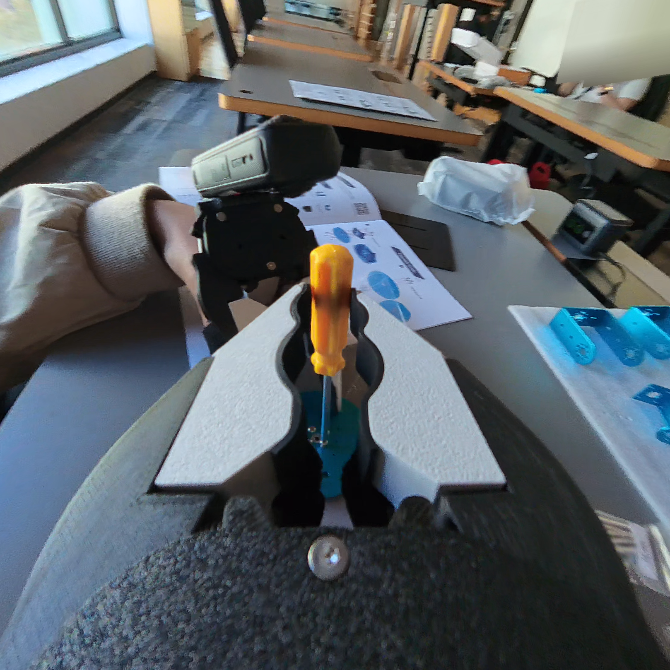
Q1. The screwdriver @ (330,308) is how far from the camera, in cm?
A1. Roughly 14.0 cm.

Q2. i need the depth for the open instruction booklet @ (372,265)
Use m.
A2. Roughly 0.403 m.

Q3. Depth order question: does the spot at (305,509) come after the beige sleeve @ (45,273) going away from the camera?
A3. No.

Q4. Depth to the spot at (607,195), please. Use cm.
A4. Roughly 138.8 cm.

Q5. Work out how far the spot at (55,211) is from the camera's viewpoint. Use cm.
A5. Roughly 24.8 cm.

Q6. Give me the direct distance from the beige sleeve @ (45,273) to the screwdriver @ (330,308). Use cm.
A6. Roughly 23.4 cm.

